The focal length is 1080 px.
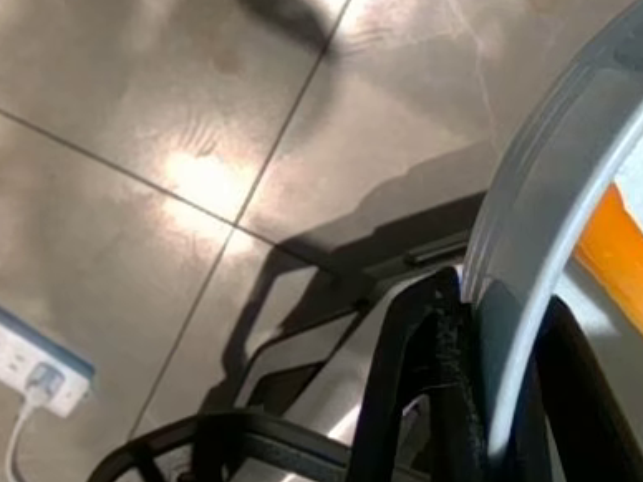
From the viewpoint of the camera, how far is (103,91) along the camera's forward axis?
111.0 cm

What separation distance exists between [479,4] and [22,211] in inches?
20.03

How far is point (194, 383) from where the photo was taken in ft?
3.906

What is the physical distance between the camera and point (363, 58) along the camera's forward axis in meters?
1.114

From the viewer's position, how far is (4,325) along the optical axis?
1.134 metres

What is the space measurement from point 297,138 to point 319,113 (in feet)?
0.110

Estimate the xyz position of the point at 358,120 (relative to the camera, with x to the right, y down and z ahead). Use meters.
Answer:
(0.040, -0.122, 1.129)

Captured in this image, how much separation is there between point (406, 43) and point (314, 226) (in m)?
0.209

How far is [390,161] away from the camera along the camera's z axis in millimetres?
1142

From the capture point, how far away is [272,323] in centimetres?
117.5

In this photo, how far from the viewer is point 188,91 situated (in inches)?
43.86

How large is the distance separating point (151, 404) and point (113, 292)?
0.436ft

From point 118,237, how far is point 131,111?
131mm

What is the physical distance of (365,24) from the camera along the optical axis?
3.628ft

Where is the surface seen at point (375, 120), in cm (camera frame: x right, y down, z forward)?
(5.7, -12.2, 113.0)

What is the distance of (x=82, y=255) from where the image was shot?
1.150m

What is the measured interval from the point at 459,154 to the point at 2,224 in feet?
1.567

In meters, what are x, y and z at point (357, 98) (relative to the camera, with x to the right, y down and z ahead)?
(0.038, -0.143, 1.125)
